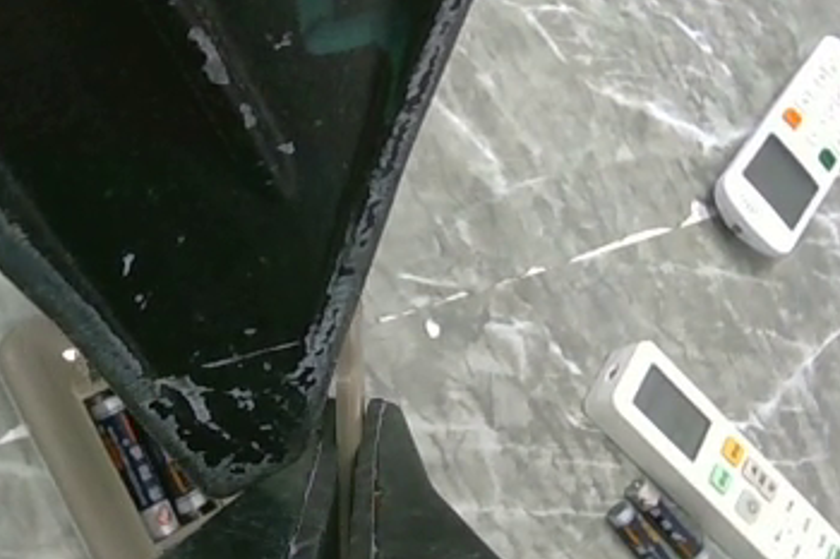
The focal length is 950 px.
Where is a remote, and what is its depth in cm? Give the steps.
Position in the image: (644, 404)
Opposite edges: (694, 517), (757, 454)
Size in pixels = √((757 - 694)² + (517 - 454)²) = 89 px
True size ≈ 3.7 cm
Distance = focal length × true size / size in pixels = 950 × 3.7 / 89 = 39.5 cm
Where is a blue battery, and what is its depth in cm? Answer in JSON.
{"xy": [627, 524], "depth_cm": 36.2}
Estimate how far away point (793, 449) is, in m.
0.43
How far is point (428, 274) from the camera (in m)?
0.35
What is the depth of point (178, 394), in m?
0.10
